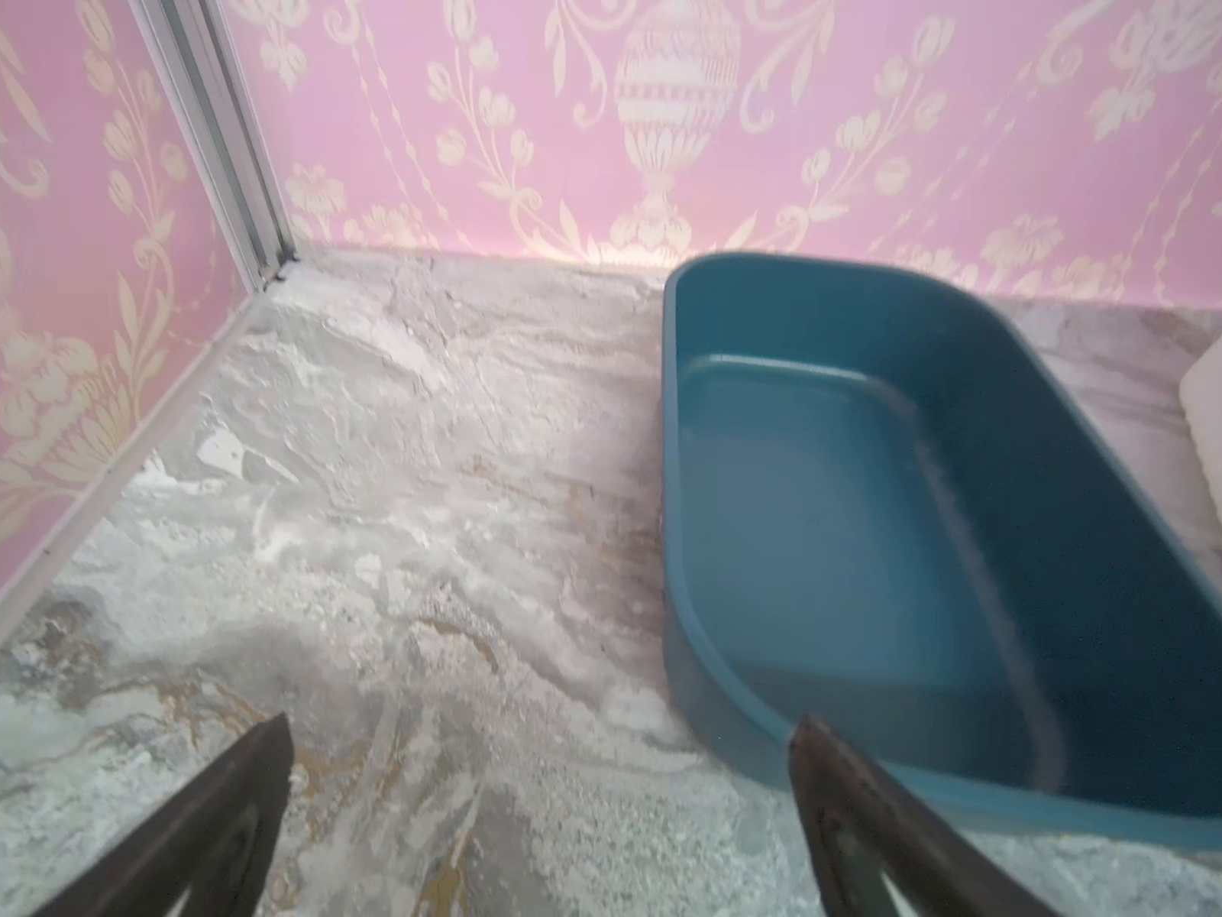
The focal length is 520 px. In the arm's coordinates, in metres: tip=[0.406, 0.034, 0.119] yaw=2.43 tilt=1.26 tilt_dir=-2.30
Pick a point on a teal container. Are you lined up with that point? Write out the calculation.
Teal container: pixel (930, 575)
Going straight down, the gripper lands at: (525, 856)
Offset right in the picture ≈ 0.179 m
Offset up in the picture ≈ 0.091 m
Picture right, in the arm's axes = (cos(yaw), sin(yaw)) = (cos(2.43), sin(2.43)) = (-0.757, 0.653)
Picture up, in the arm's axes = (-sin(yaw), cos(yaw)) = (-0.653, -0.757)
Move = offset right * picture right + offset up * picture up = 0.179 * (-0.757, 0.653) + 0.091 * (-0.653, -0.757) = (-0.195, 0.048) m
Target = tip + move = (0.406, 0.034) + (-0.195, 0.048) = (0.211, 0.082) m
Distance to move = sqrt((-0.195)^2 + 0.048^2) = 0.201 m
Lined up (within 0.02 m)? 0.201 >= 0.02, so no
